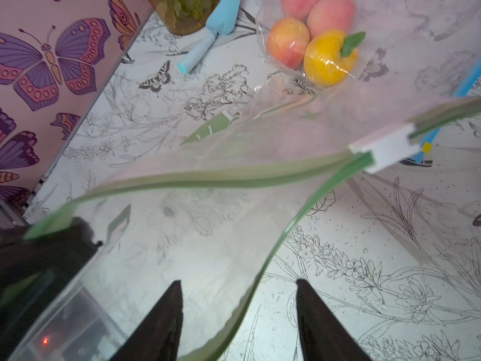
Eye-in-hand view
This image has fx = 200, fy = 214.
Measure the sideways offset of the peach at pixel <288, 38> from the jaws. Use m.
For the peach at pixel <288, 38>: 0.074 m right.
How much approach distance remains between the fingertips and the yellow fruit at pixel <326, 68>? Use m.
0.268 m ahead.
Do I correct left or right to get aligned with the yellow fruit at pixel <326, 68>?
Hmm, right.
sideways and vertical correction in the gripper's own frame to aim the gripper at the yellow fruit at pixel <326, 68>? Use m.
Shift 0.125 m right and 0.088 m up.
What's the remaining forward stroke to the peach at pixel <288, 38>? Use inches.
Roughly 12.0 in.
